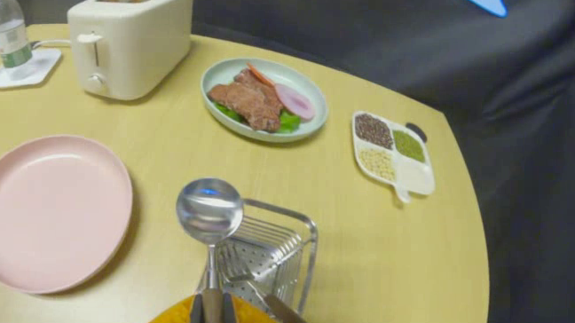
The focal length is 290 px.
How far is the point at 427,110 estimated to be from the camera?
625mm

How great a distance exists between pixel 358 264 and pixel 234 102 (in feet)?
0.962

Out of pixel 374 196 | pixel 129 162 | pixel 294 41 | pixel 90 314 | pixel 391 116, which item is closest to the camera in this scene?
pixel 90 314

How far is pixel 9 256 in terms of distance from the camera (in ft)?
0.597

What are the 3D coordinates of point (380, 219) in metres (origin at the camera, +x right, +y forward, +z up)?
(0.131, 0.381, -0.087)

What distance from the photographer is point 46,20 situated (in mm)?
559

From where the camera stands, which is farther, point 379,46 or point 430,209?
point 379,46

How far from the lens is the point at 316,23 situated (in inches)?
23.17

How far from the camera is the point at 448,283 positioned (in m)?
0.352

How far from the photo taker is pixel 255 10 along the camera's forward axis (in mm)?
583

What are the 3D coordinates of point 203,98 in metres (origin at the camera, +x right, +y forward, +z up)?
(-0.116, 0.396, 0.105)

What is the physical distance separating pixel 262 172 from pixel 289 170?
3.9cm

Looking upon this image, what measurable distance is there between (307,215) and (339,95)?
305 millimetres

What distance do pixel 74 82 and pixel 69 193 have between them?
10.65 inches

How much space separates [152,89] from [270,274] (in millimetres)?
365

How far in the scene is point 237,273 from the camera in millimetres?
270

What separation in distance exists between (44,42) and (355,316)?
0.822 meters

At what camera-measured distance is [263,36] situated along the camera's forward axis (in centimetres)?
64.1

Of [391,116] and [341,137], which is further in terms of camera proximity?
[391,116]

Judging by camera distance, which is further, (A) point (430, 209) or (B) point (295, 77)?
(B) point (295, 77)

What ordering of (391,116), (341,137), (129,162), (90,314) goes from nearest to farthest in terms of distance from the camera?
(90,314) < (129,162) < (341,137) < (391,116)

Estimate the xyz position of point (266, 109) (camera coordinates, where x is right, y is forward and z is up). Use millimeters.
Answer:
(-25, 378, 78)

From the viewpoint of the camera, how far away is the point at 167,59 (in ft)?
1.373
